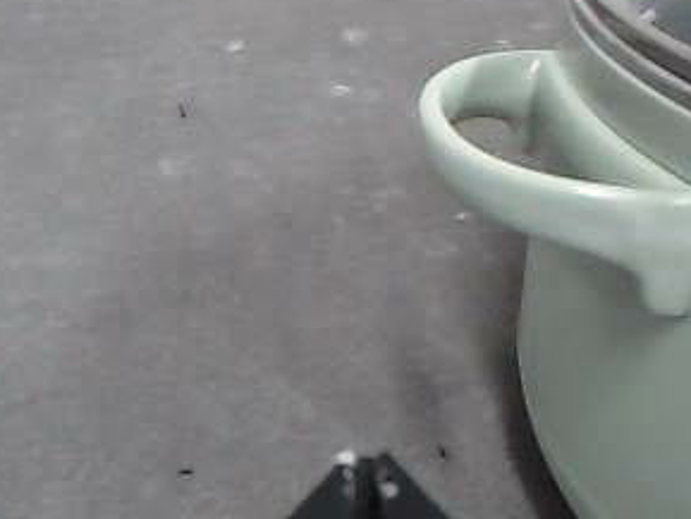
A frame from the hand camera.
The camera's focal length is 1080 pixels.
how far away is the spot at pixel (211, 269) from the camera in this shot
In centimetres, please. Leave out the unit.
39.4
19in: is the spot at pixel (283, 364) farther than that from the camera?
No.
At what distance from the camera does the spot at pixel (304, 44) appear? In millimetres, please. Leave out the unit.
575
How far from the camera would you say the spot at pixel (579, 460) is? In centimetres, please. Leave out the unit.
24.6
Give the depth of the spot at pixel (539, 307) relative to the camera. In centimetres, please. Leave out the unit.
26.5
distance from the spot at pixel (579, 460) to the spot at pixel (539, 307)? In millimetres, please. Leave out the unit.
40
